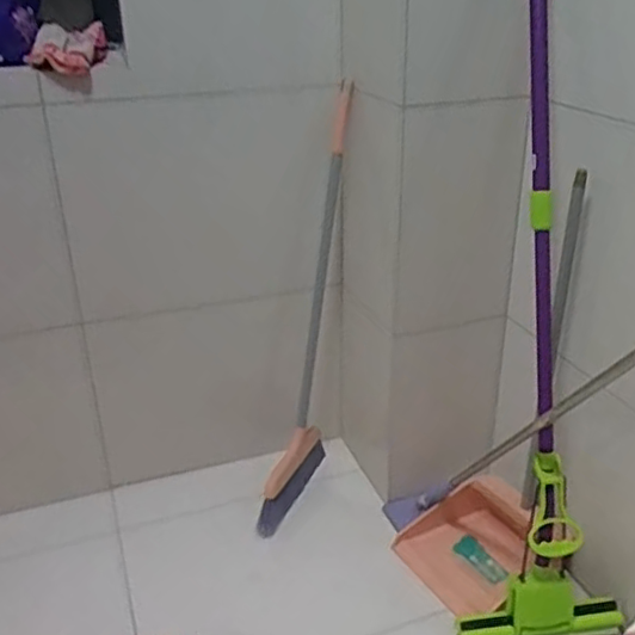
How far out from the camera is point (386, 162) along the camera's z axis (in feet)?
4.431

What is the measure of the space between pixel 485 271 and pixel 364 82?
1.490ft

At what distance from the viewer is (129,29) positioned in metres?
1.560

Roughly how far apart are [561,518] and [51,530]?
1.076 metres

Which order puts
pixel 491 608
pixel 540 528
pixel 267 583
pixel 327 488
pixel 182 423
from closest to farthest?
pixel 540 528 < pixel 491 608 < pixel 267 583 < pixel 327 488 < pixel 182 423

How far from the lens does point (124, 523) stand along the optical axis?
1.546 m

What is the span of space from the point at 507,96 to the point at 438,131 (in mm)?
140

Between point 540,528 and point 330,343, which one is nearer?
point 540,528

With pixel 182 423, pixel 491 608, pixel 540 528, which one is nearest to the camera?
pixel 540 528

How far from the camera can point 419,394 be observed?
4.864ft

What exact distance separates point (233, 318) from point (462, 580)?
754mm

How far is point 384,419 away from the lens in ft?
4.921

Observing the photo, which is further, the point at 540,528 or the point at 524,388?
the point at 524,388

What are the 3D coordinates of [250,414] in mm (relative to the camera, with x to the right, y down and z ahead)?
(-159, 230, 1713)

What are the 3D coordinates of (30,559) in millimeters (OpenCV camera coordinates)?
(-589, 496, 1485)

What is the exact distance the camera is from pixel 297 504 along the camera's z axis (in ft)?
5.115

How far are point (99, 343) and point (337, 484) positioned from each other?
619mm

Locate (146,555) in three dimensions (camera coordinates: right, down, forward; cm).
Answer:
(-35.2, 48.9, 148.7)

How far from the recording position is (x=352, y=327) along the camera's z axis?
156.0cm

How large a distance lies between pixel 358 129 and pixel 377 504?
777mm

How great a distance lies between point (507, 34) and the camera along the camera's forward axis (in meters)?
1.270

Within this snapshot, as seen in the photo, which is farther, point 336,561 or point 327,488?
point 327,488

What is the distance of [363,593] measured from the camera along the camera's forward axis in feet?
4.404
